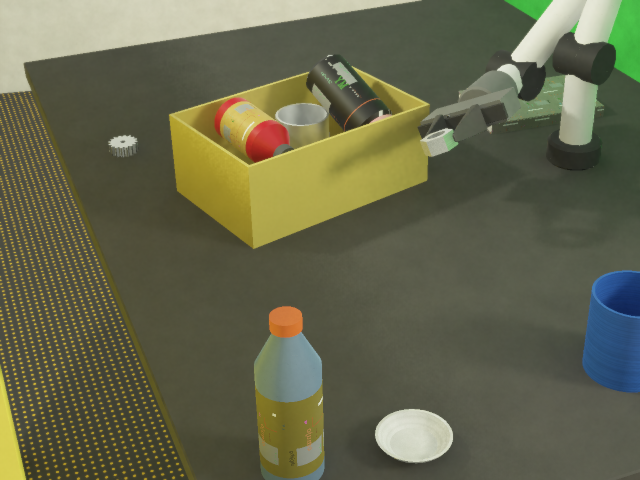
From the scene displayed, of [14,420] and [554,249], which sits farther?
[14,420]

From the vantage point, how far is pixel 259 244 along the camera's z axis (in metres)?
1.408

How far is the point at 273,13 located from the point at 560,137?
8.914 feet

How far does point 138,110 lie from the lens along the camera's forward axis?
178.1cm

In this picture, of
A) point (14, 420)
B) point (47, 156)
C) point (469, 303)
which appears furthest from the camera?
point (47, 156)

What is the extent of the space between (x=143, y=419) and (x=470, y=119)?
1.398m

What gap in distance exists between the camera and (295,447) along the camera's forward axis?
1.004 m

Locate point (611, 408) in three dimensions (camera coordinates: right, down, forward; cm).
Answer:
(30.4, 17.6, 112.2)

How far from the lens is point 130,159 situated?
163.1 centimetres

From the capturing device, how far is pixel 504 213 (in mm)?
1469

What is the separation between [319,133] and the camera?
1.510 metres

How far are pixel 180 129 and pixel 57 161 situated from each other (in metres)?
2.268

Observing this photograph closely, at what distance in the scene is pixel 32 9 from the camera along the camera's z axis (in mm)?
3976

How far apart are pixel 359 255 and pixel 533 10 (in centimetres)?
93.3

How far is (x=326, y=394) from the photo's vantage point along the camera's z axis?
1151mm

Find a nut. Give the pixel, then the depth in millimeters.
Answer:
(438,142), 1334 millimeters

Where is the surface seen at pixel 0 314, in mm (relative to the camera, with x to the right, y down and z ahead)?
(-853, 199, 2869)

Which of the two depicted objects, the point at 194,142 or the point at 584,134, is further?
the point at 584,134

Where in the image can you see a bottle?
(251, 130)
